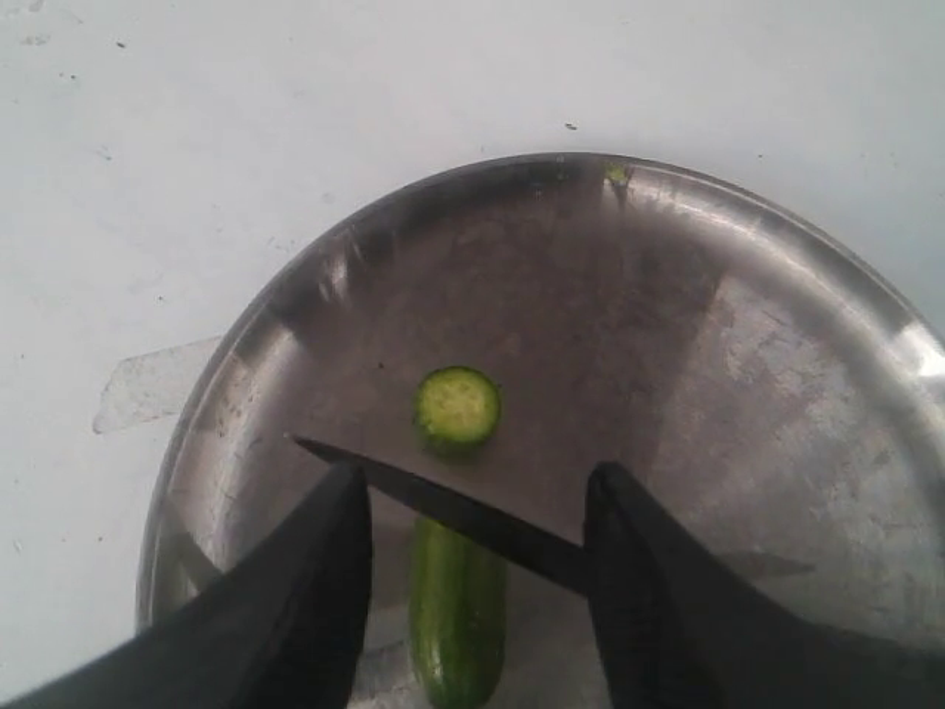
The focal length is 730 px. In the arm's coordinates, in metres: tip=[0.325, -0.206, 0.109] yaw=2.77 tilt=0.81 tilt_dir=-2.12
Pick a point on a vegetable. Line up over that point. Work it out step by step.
Vegetable: at (459, 637)
Where the gripper would land: (431, 562)
Error right in the image ≈ 0.007 m
Error up in the image ≈ -0.017 m
Image right, in the arm's axes = (cos(yaw), sin(yaw)) = (cos(2.77), sin(2.77)) = (-0.932, 0.363)
Image up, in the arm's axes = (-sin(yaw), cos(yaw)) = (-0.363, -0.932)
Move = error right · image right + error up · image up = 0.007 · (-0.932, 0.363) + (-0.017) · (-0.363, -0.932) = (0.000, 0.018) m
New position = tip + move = (0.325, -0.206) + (0.000, 0.018) = (0.325, -0.188) m
Distance to move = √(0.000² + 0.018²) = 0.018 m
Lined up to begin with (within 0.02 m)? 0.018 < 0.02, so yes
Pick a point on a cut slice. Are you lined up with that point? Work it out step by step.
Cut slice: at (459, 408)
Where the gripper would land: (431, 562)
Error right in the image ≈ 0.008 m
Error up in the image ≈ 0.042 m
Image right, in the arm's axes = (cos(yaw), sin(yaw)) = (cos(2.77), sin(2.77)) = (-0.932, 0.363)
Image up, in the arm's axes = (-sin(yaw), cos(yaw)) = (-0.363, -0.932)
Move = error right · image right + error up · image up = 0.008 · (-0.932, 0.363) + 0.042 · (-0.363, -0.932) = (-0.023, -0.036) m
New position = tip + move = (0.325, -0.206) + (-0.023, -0.036) = (0.302, -0.242) m
Distance to move = √((-0.023)² + (-0.036)²) = 0.043 m
Lined up (within 0.02 m)? 0.043 ≥ 0.02, so no
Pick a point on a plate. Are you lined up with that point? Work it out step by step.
Plate: at (739, 370)
Where the gripper would land: (431, 562)
Error right in the image ≈ 0.104 m
Error up in the image ≈ 0.065 m
Image right, in the arm's axes = (cos(yaw), sin(yaw)) = (cos(2.77), sin(2.77)) = (-0.932, 0.363)
Image up, in the arm's axes = (-sin(yaw), cos(yaw)) = (-0.363, -0.932)
Move = error right · image right + error up · image up = 0.104 · (-0.932, 0.363) + 0.065 · (-0.363, -0.932) = (-0.121, -0.023) m
New position = tip + move = (0.325, -0.206) + (-0.121, -0.023) = (0.204, -0.229) m
Distance to move = √((-0.121)² + (-0.023)²) = 0.123 m
Lined up (within 0.02 m)? 0.123 ≥ 0.02, so no
